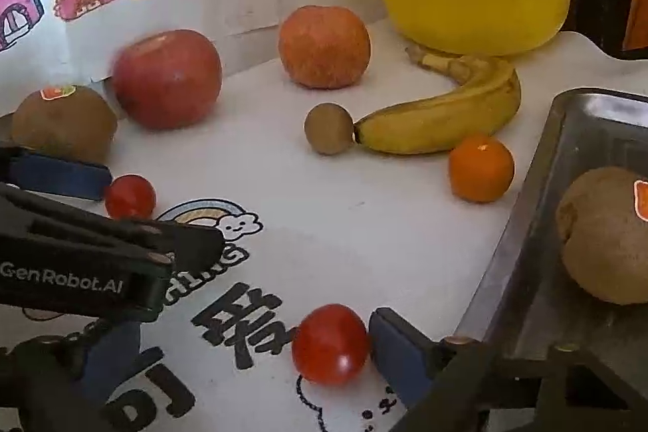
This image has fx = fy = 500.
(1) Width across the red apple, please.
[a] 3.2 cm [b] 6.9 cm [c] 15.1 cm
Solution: b
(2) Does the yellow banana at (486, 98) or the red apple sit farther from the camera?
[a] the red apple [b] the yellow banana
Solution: a
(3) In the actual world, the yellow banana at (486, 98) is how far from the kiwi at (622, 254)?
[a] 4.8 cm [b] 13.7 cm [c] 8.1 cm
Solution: b
